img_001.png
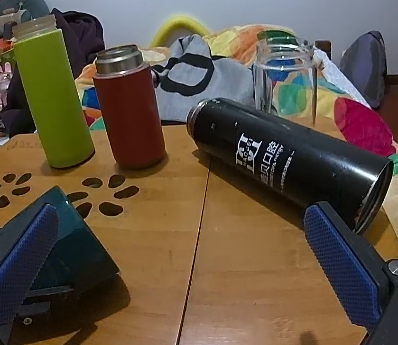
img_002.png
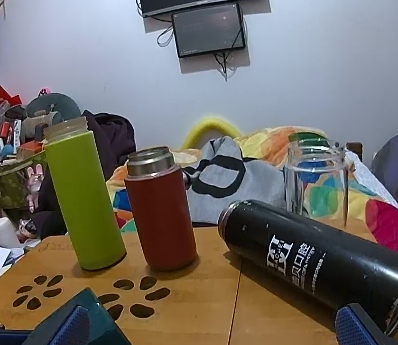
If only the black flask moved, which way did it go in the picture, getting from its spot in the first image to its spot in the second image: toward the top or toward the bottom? Toward the bottom
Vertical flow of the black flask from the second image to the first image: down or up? Up
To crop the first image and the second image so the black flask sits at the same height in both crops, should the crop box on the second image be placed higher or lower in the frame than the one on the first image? Lower
